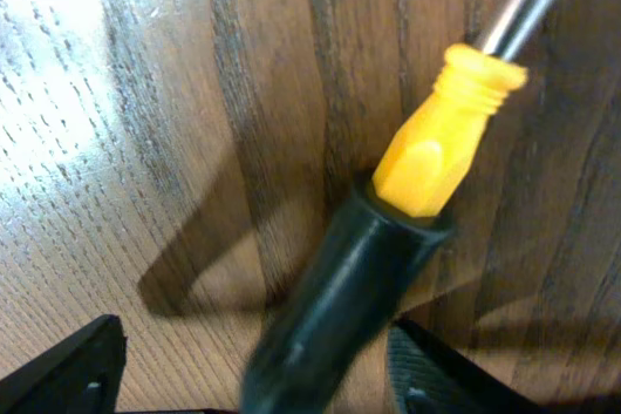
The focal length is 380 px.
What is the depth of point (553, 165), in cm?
6.6
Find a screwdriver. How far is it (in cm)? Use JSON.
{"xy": [390, 225], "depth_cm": 6.5}
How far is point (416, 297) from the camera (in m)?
0.088
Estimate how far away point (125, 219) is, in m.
0.086
